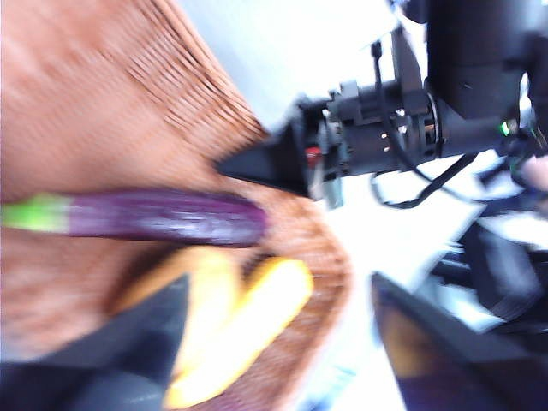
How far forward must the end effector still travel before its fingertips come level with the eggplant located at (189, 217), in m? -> Approx. 0.142 metres.
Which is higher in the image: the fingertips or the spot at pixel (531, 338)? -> The fingertips.
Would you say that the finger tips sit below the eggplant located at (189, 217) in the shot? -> Yes.
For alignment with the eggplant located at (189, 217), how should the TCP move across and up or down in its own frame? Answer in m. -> Left: 0.065 metres and down: 0.033 metres.
